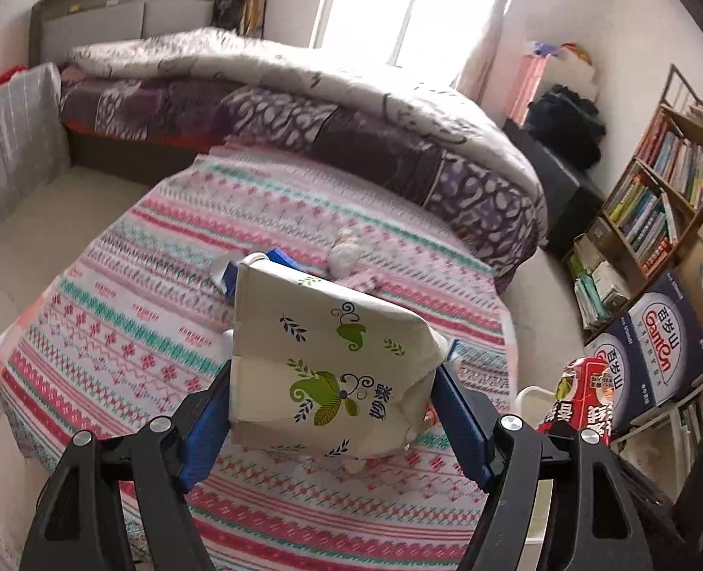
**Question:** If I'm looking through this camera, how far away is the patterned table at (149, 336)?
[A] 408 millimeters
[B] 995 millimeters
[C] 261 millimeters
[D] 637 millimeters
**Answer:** [C]

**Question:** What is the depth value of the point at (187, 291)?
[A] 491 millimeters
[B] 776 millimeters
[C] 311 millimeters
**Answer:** [C]

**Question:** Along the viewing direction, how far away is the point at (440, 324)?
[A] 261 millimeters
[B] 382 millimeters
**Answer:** [B]

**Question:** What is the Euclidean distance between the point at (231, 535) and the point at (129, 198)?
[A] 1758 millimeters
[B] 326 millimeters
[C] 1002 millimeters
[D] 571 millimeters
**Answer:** [C]

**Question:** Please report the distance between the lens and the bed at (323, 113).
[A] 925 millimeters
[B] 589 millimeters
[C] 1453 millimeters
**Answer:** [B]

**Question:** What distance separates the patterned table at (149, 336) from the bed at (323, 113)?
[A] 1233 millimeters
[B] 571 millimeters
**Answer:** [B]

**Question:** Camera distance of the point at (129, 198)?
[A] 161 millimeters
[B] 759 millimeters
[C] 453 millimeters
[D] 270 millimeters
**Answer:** [B]

